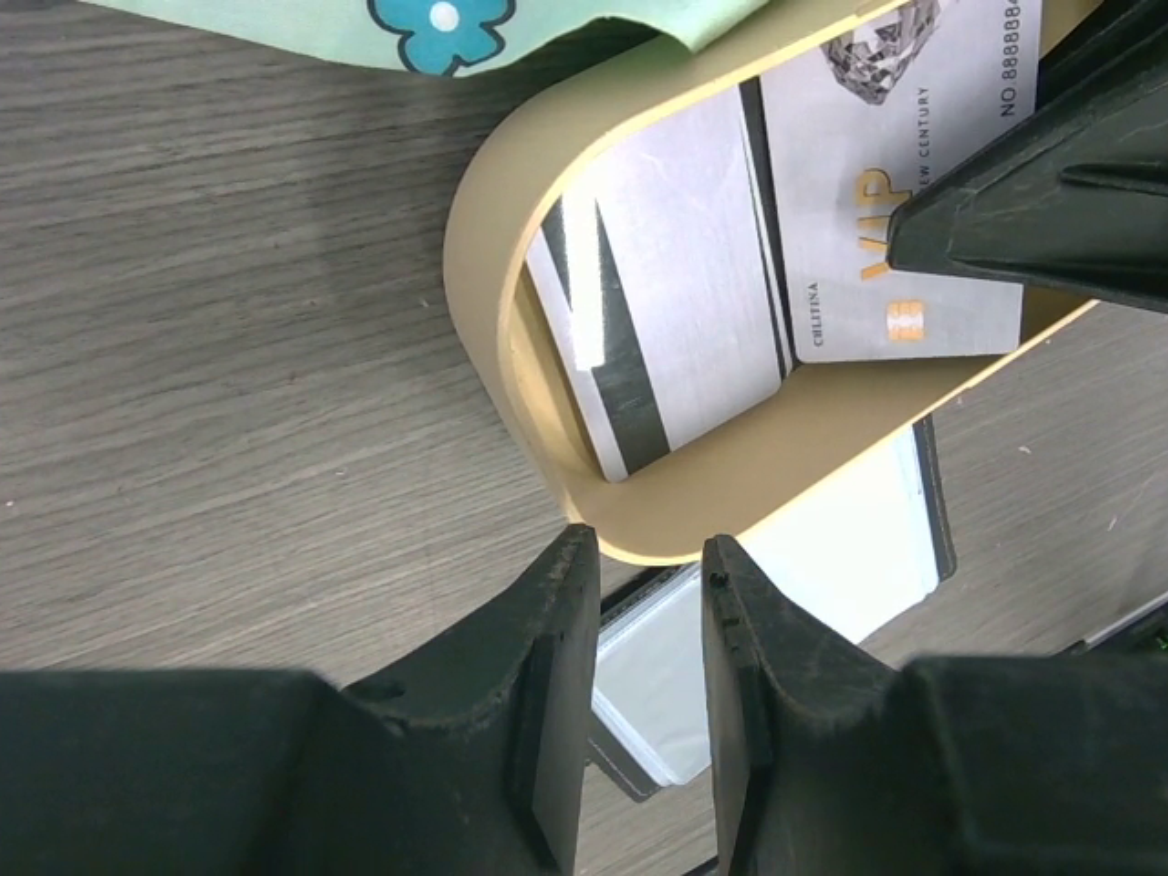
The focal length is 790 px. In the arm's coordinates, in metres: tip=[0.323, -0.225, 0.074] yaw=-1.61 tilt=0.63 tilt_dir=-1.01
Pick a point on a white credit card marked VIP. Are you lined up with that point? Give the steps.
White credit card marked VIP: at (924, 73)
Spot straight below the gripper: (551, 439)
Offset right in the image ≈ 0.074 m
Offset up in the image ≈ 0.075 m
Image right, in the arm's axes = (cos(yaw), sin(yaw)) = (cos(-1.61), sin(-1.61)) = (-0.039, -0.999)
Image up, in the arm's axes = (-sin(yaw), cos(yaw)) = (0.999, -0.039)
Move = offset right × image right + offset up × image up = 0.074 × (-0.039, -0.999) + 0.075 × (0.999, -0.039) = (0.072, -0.077) m
Target = tip + move = (0.323, -0.225) + (0.072, -0.077) = (0.395, -0.302) m
Distance to move = √(0.072² + (-0.077)²) = 0.105 m
Lined up (within 0.02 m)? 0.105 ≥ 0.02, so no
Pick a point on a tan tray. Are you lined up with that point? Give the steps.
Tan tray: at (714, 488)
Spot straight below the gripper: (551, 439)
Offset right in the image ≈ 0.034 m
Offset up in the image ≈ -0.016 m
Image right, in the arm's axes = (cos(yaw), sin(yaw)) = (cos(-1.61), sin(-1.61)) = (-0.039, -0.999)
Image up, in the arm's axes = (-sin(yaw), cos(yaw)) = (0.999, -0.039)
Move = offset right × image right + offset up × image up = 0.034 × (-0.039, -0.999) + (-0.016) × (0.999, -0.039) = (-0.017, -0.033) m
Target = tip + move = (0.323, -0.225) + (-0.017, -0.033) = (0.306, -0.258) m
Distance to move = √((-0.017)² + (-0.033)²) = 0.037 m
Lined up (within 0.02 m)? 0.037 ≥ 0.02, so no
